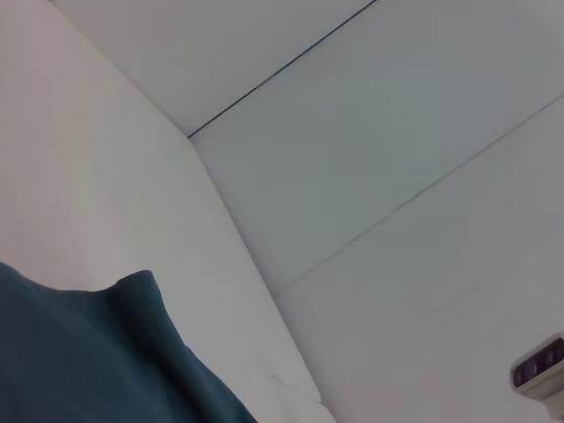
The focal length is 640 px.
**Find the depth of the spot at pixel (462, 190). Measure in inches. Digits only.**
38.9

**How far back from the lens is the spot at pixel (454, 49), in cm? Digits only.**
109.3

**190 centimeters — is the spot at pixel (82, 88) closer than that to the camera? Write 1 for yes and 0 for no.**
1

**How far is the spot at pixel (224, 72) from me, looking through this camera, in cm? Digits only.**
116.1

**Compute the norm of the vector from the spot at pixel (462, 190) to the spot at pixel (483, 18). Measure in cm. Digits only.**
31.9

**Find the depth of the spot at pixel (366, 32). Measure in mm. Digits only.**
1175

